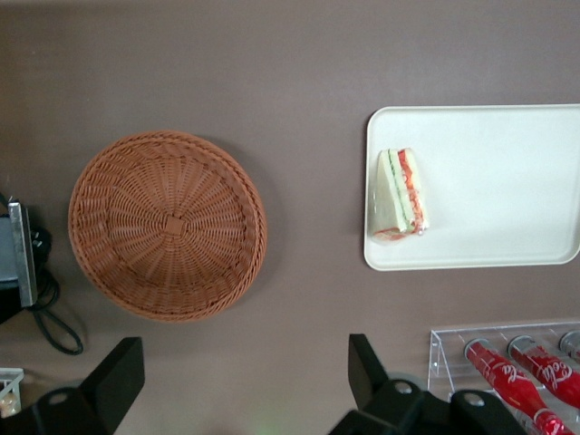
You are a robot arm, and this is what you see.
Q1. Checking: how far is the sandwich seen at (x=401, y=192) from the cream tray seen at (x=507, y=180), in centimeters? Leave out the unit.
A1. 21.0

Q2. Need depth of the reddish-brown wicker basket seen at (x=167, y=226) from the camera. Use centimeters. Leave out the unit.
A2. 56.4

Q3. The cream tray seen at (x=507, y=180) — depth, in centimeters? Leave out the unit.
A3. 58.0

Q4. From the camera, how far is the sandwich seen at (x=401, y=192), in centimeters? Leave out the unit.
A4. 51.4

